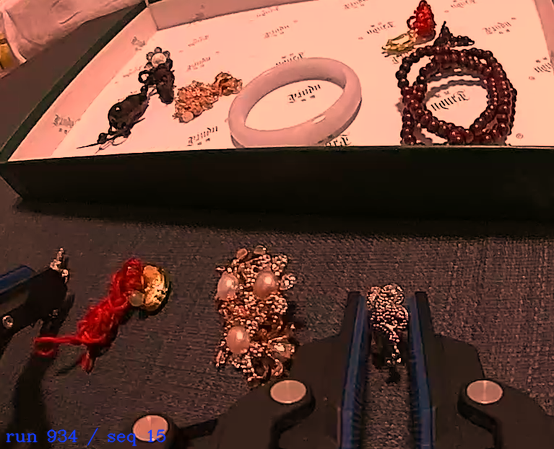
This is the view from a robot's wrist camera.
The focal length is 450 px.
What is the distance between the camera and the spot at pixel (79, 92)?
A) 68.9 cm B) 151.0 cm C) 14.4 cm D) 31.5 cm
D)

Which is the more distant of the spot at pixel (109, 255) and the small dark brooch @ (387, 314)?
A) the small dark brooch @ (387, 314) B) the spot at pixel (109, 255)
B)

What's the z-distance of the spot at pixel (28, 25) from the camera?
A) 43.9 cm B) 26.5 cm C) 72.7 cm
C)

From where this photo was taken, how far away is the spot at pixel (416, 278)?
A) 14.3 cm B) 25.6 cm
A)

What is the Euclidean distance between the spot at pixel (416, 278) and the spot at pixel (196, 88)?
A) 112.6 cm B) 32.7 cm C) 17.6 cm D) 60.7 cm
C)

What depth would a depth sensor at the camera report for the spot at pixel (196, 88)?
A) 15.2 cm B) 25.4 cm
B)

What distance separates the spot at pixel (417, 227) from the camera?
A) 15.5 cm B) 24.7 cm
A)

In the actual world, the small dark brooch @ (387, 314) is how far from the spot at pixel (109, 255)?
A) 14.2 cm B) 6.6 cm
A)

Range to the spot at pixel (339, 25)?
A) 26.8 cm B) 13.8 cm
A)

